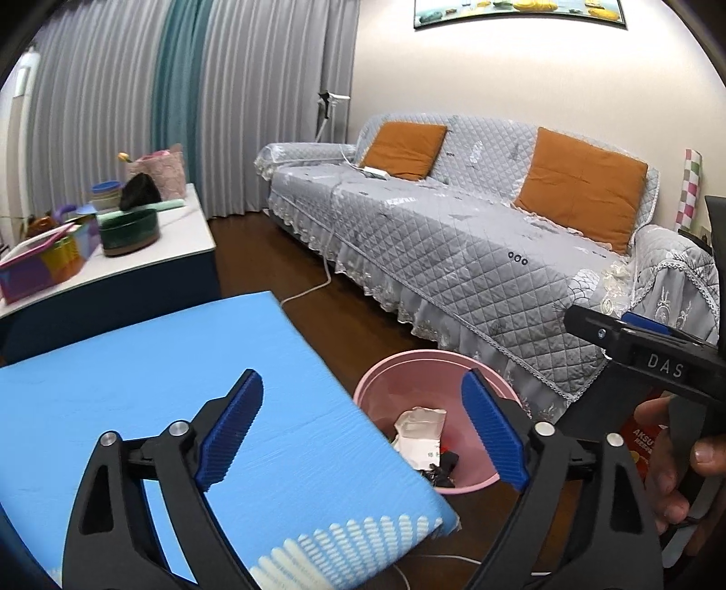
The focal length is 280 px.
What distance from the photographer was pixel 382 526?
181mm

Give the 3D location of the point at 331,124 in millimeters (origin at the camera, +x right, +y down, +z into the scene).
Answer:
(-269, -1463, 2050)

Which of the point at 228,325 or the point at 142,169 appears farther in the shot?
the point at 142,169

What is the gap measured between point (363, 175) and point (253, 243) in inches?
29.92

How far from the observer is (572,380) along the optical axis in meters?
0.45

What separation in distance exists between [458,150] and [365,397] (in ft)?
4.48

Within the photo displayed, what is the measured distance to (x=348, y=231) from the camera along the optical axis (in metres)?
1.01

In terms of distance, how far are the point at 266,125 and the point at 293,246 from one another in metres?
1.21

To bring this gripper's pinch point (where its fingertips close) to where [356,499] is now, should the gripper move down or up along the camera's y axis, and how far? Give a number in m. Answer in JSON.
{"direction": "down", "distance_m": 0.150}

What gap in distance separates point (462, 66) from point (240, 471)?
6.251ft

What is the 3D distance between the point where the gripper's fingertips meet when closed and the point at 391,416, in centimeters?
39.4

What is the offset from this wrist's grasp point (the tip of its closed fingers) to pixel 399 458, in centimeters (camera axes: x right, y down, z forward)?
(3.7, 12.9, 11.6)

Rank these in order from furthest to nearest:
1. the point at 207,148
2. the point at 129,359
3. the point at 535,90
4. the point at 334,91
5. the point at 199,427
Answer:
the point at 334,91 > the point at 207,148 > the point at 535,90 > the point at 129,359 > the point at 199,427

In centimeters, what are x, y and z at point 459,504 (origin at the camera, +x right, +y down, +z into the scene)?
(19.5, 42.4, 42.7)

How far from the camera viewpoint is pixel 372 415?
1.417 feet

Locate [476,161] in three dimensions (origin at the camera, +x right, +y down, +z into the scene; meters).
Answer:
(0.563, -0.671, 1.197)

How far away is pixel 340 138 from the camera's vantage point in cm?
222.2

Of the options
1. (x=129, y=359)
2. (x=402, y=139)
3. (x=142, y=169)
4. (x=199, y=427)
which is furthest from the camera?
(x=402, y=139)

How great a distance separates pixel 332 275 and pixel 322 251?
0.13 meters

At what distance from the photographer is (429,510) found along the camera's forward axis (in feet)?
0.65

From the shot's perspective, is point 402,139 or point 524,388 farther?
point 402,139

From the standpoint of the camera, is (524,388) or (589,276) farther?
(524,388)

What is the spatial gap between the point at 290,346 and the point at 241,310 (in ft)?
0.43

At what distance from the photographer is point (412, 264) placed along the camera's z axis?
0.79 metres

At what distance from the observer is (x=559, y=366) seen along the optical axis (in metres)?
0.48

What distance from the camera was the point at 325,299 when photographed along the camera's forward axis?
43.60 inches

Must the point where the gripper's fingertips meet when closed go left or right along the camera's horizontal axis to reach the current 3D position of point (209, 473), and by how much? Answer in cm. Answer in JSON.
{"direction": "left", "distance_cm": 4.2}
